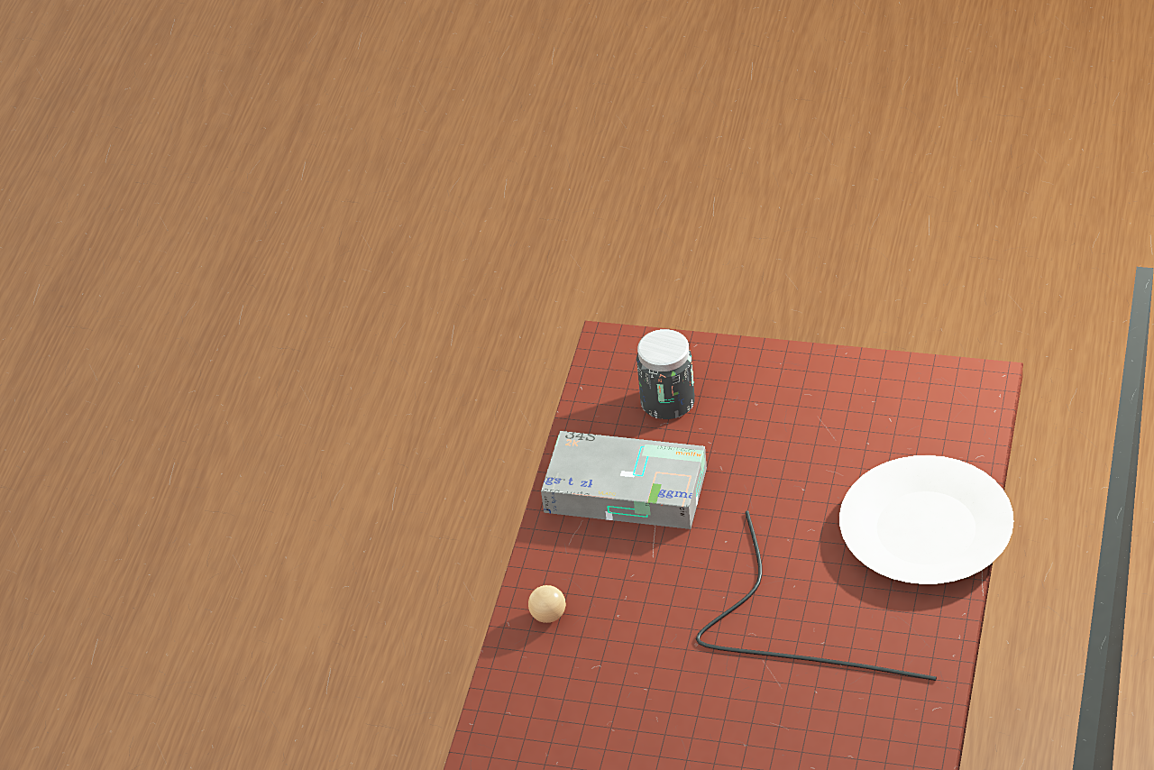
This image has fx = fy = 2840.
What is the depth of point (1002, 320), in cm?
476.6
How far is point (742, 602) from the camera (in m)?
3.25
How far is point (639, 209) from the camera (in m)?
5.04
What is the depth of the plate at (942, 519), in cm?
326.7
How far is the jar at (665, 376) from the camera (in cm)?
351.8
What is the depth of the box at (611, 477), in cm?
341.2
